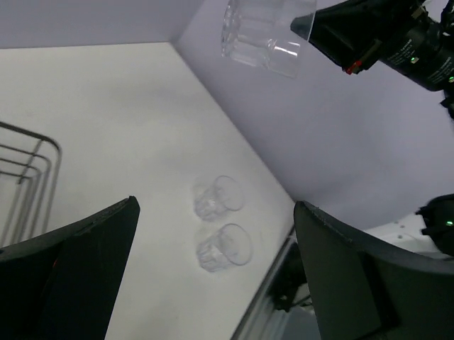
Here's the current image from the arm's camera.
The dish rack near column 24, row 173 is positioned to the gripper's left.
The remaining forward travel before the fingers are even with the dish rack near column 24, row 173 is 18.3 centimeters.
